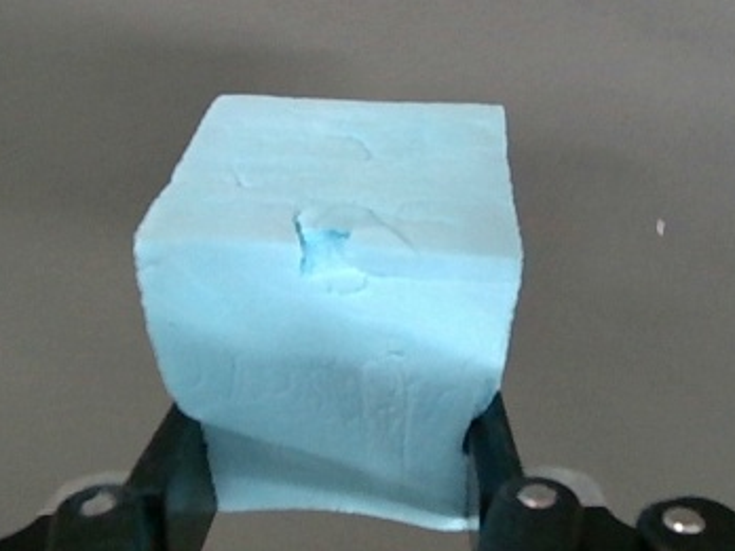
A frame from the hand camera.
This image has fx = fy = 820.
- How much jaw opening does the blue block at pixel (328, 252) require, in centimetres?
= 5.9
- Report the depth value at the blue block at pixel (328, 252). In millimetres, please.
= 128
